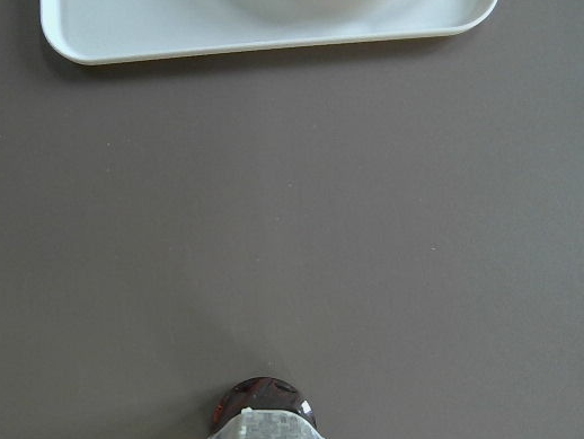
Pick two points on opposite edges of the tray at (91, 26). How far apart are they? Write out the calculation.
True size ≈ 28.9 cm
Opposite edges: (42, 27), (472, 27)
Size in the image = 472 - 42 = 430 px
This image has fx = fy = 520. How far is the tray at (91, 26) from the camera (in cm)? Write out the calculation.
Distance = focal length * true size / size in the image = 520 * 28.9 / 430 = 34.9 cm
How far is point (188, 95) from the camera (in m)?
0.357
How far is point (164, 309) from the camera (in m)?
0.347
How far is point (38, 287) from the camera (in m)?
0.352
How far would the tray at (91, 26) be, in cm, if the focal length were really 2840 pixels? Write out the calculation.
Distance = focal length * true size / size in the image = 2840 * 28.9 / 430 = 190.9 cm
